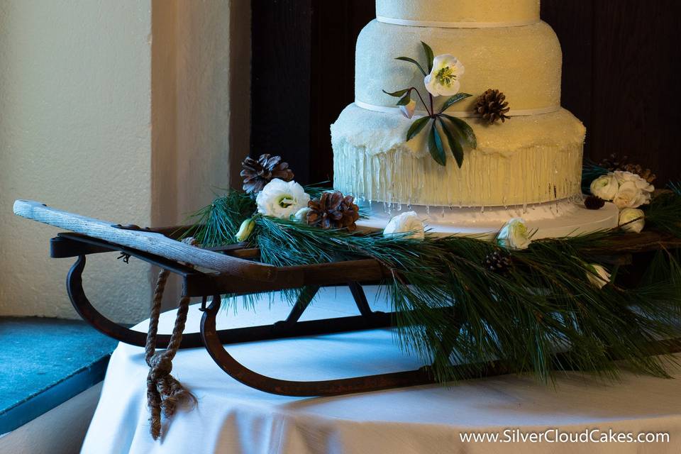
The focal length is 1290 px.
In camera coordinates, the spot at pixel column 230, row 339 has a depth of 5.8 ft.
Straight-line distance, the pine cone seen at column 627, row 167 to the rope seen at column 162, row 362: 2.7 ft.
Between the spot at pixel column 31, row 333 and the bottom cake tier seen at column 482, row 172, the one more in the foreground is the bottom cake tier seen at column 482, row 172.
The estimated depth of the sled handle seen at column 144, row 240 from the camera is 5.0 ft.
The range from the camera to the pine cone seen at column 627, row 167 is 6.5 ft.
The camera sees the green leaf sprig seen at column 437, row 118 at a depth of 5.5 ft.
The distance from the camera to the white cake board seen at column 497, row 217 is 5.7 ft.
